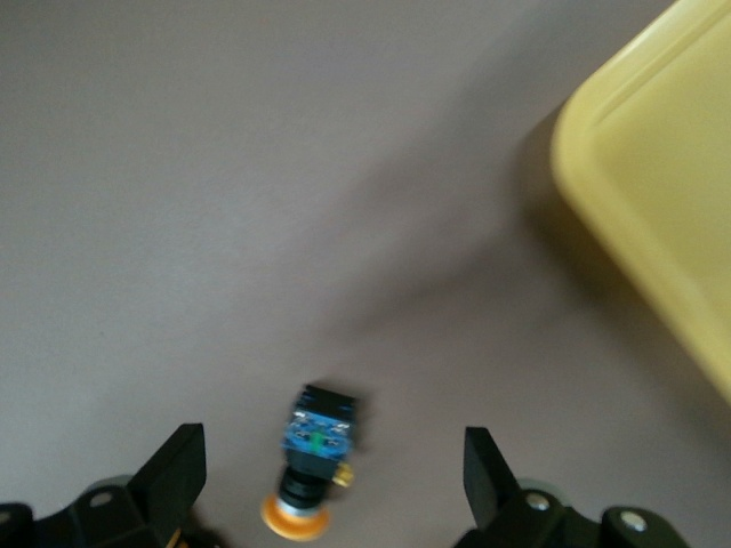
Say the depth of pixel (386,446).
Around 27.2 centimetres.
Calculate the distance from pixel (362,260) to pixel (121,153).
I'd say 14.7 centimetres.
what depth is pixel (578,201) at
Depth: 20.9 centimetres.
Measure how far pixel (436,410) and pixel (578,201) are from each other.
The distance is about 14.2 centimetres.
